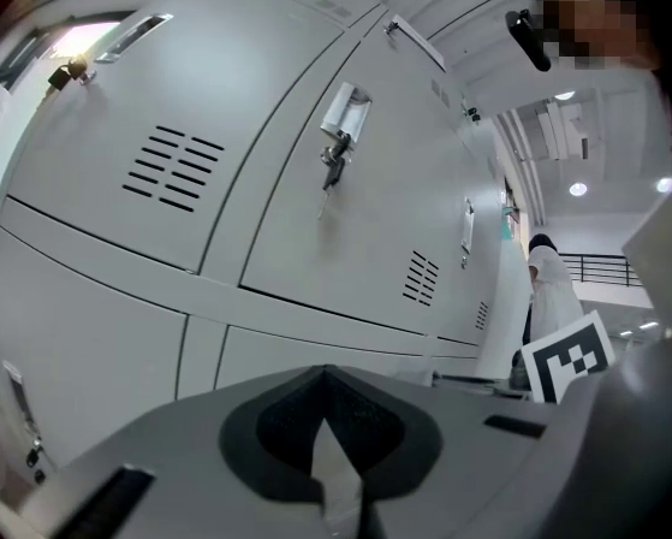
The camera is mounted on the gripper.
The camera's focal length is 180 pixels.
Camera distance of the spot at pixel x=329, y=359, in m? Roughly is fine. Around 0.17m.
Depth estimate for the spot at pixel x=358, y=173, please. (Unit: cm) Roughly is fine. Around 18cm.
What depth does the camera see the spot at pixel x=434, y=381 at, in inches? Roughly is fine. Around 6in.
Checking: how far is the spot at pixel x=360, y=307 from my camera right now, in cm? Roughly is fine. Around 18cm.
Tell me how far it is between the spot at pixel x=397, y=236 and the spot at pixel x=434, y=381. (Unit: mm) Around 161mm.
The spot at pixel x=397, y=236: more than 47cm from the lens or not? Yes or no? No.
